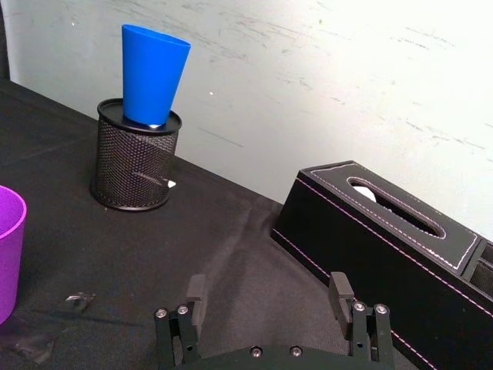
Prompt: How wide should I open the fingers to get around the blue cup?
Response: ~5.1 cm

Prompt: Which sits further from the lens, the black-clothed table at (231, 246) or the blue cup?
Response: the black-clothed table

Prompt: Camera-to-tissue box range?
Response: ~27.7 cm

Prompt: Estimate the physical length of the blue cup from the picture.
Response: ~9.5 cm

